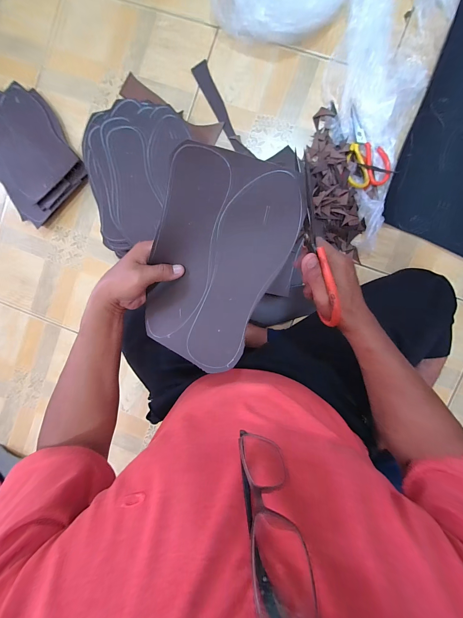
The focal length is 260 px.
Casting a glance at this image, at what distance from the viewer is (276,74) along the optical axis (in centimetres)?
58.5

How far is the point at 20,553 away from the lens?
0.620 ft

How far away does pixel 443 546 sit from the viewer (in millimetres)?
187

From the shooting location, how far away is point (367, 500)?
0.21 m

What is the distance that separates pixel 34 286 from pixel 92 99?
48.9cm

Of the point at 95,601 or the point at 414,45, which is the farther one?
the point at 414,45

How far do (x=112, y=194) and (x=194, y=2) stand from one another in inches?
19.55

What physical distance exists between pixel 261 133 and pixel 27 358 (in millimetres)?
824

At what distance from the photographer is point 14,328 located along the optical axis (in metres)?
0.68

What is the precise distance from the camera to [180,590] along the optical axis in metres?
0.15

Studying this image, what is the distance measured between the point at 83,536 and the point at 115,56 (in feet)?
2.97

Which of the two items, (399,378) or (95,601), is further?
(399,378)

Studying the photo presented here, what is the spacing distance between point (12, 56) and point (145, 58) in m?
0.32

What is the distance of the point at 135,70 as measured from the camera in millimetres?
613

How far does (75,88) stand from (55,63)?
0.07 metres

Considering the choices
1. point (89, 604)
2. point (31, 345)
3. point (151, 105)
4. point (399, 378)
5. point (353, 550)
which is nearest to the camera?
point (89, 604)

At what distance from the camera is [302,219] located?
30.2cm

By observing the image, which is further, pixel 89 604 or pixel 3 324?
pixel 3 324

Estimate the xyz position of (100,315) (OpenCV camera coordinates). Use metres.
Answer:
(-0.176, 0.009, 0.343)

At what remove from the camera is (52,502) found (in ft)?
0.74

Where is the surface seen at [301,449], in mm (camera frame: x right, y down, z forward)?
(74, 146, 266)

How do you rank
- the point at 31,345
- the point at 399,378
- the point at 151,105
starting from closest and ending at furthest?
1. the point at 399,378
2. the point at 151,105
3. the point at 31,345

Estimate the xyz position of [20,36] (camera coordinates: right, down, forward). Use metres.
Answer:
(-0.516, -0.667, 0.623)
